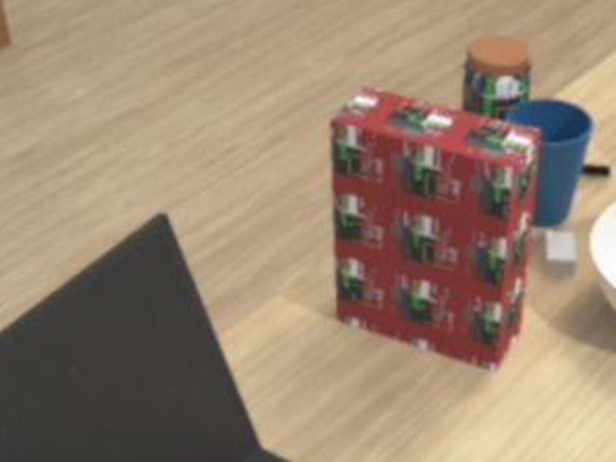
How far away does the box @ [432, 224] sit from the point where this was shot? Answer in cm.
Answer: 99.8
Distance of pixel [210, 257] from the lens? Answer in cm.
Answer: 241.2
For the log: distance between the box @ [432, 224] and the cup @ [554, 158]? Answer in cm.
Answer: 21.8
